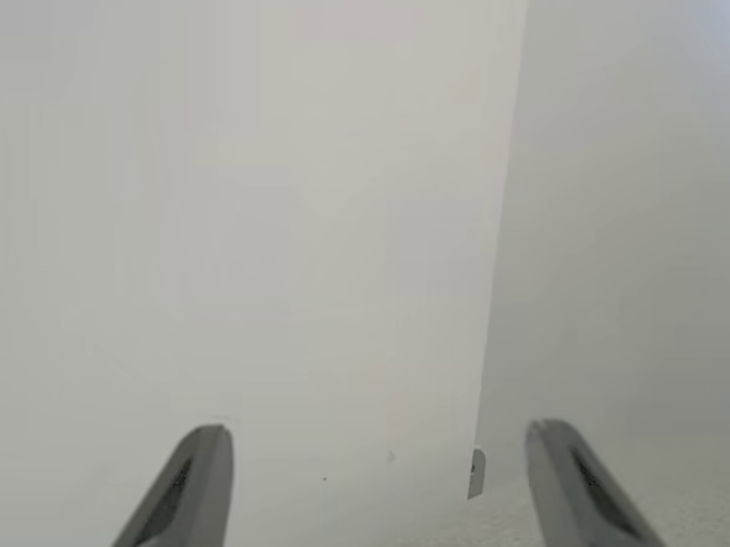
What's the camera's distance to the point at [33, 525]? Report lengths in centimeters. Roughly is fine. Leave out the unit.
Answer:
37
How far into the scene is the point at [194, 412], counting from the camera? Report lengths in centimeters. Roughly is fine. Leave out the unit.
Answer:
43
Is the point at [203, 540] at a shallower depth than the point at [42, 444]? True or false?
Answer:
True
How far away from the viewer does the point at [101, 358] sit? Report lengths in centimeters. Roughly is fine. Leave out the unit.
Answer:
38
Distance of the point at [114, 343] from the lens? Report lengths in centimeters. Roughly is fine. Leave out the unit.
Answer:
39
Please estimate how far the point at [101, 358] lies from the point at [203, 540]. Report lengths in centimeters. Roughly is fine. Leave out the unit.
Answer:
32
